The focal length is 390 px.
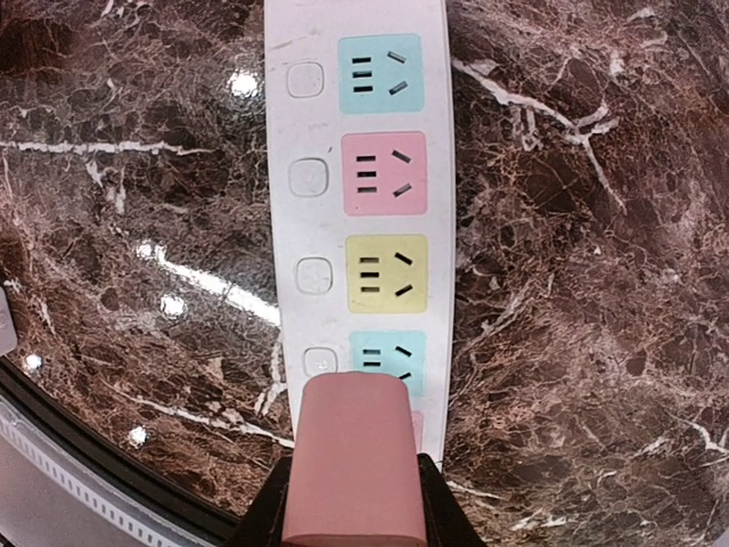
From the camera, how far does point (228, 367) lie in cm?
21.9

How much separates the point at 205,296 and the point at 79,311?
0.111 meters

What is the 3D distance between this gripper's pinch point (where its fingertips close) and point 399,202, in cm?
10.4

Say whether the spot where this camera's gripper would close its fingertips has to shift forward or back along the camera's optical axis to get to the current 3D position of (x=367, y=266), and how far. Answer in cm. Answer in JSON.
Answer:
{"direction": "forward", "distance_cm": 7.0}

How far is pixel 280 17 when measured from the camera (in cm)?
14.1

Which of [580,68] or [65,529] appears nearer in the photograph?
[580,68]

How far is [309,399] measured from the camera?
0.087 metres

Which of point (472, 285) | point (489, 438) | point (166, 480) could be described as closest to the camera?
point (472, 285)

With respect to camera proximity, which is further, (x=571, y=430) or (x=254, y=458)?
(x=254, y=458)

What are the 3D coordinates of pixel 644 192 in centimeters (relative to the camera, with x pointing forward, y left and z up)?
(16.5, -15.5, 4.4)

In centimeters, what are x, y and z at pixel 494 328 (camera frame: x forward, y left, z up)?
(19.4, -7.4, -2.8)

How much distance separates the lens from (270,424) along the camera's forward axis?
0.226 meters

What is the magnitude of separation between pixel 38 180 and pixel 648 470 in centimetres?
48.6

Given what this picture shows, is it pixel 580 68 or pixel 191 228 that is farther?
pixel 191 228

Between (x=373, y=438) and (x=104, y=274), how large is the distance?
8.63 inches

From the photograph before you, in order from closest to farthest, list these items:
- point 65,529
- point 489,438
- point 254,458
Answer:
point 489,438 < point 254,458 < point 65,529

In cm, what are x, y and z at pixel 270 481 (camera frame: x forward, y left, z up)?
(7.8, 1.9, -4.6)

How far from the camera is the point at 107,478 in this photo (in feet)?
0.881

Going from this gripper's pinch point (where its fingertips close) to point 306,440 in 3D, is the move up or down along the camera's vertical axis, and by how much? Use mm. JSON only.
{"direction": "up", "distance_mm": 18}

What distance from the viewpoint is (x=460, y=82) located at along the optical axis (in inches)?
6.56

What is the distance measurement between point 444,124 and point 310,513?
140mm

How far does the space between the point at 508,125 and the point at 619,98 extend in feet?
0.220

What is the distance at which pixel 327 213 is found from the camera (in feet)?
0.525

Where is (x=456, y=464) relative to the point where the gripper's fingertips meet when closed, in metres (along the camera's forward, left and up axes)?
(0.124, -0.063, -0.065)

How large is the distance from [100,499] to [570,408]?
0.401 metres

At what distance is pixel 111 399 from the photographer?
242 millimetres

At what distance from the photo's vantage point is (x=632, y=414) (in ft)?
0.641
